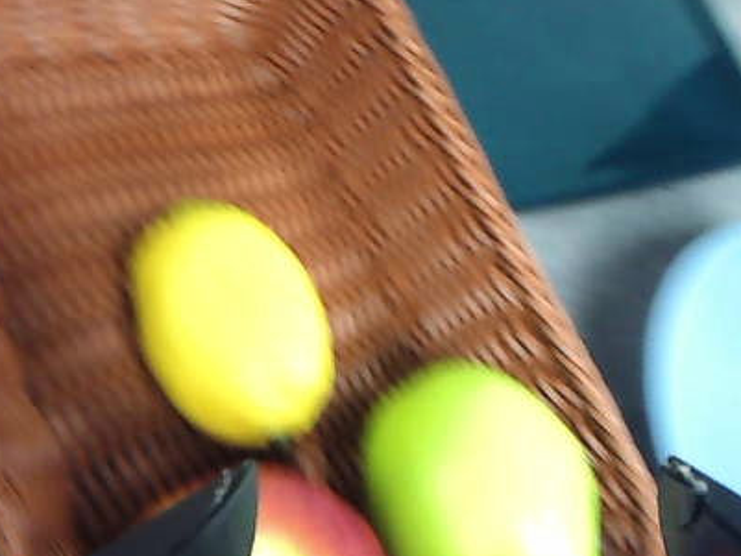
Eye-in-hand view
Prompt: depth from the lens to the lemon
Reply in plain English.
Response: About 24.5 cm from the camera.

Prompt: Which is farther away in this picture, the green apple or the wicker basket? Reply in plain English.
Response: The wicker basket.

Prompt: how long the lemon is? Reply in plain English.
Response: It's about 7.8 cm long.

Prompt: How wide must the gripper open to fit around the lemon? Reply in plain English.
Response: My estimate is 5.5 cm.

